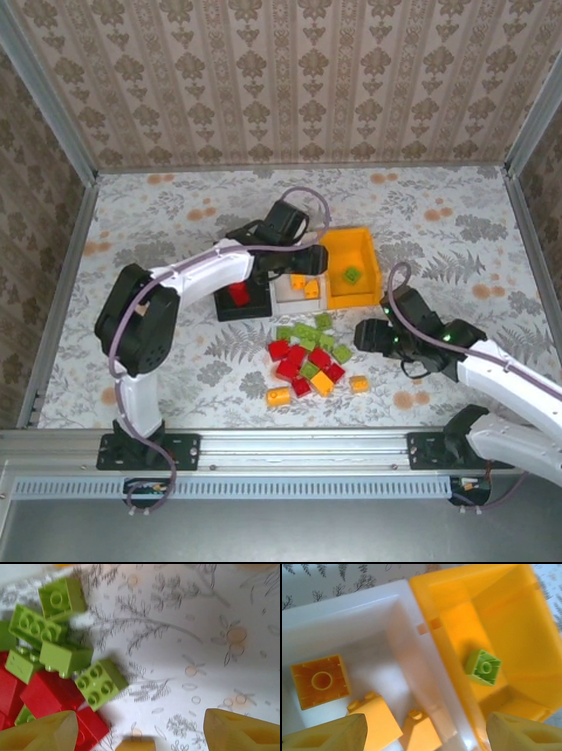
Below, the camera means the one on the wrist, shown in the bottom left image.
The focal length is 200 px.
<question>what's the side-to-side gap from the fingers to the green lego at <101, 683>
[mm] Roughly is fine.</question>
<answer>From here, 31 mm left.</answer>
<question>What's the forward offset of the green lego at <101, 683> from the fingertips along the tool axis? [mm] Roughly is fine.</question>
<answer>63 mm along the approach axis.</answer>
